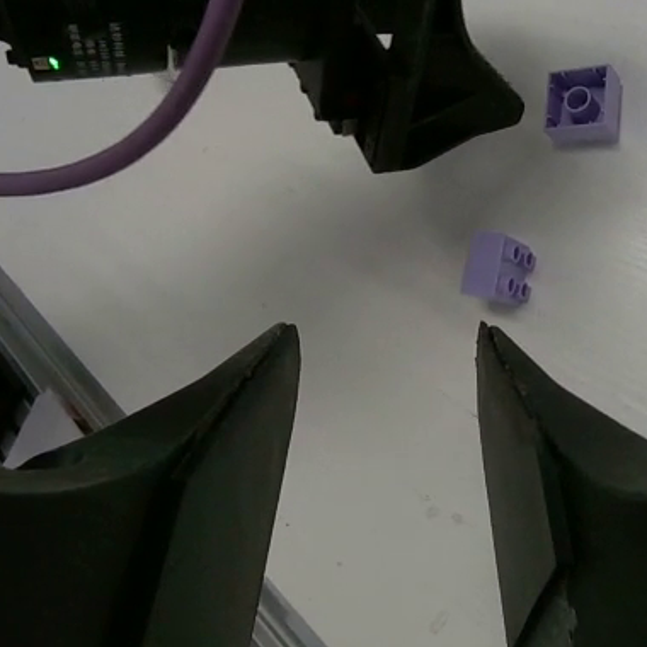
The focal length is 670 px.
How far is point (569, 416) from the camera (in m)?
0.093
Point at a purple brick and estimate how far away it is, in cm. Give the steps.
Location: (501, 264)
Edges: (493, 301), (506, 236)
Size in the image = sqrt((506 - 493)**2 + (301 - 236)**2) = 66 px
Actual size ~ 3.2 cm
Distance from the camera = focal length * actual size / size in the image = 670 * 3.2 / 66 = 32.5 cm
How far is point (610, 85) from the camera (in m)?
0.319
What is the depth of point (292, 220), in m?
0.445
